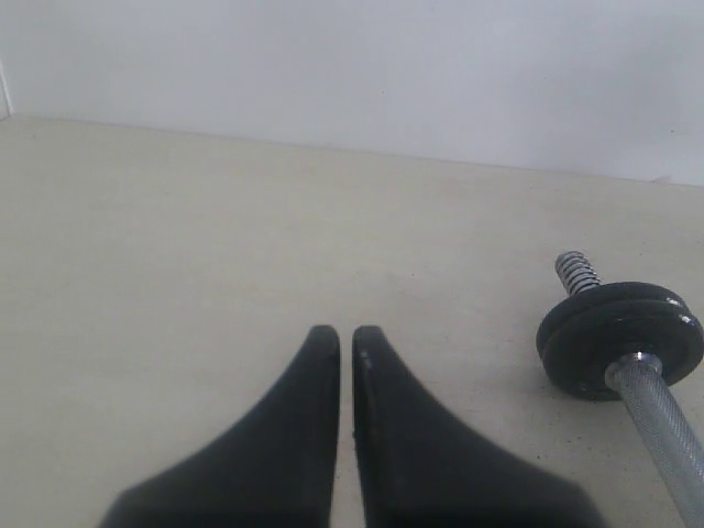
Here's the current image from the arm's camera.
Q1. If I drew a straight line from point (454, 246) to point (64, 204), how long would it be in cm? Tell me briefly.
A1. Roughly 33.9cm in a straight line.

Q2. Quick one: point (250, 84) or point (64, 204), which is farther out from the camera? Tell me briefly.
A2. Point (250, 84) is more distant.

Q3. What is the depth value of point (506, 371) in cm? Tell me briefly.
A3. It's 35.2cm away.

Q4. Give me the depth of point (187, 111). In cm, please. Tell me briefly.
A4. Its depth is about 61.2cm.

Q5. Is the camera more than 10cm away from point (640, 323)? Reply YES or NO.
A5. YES

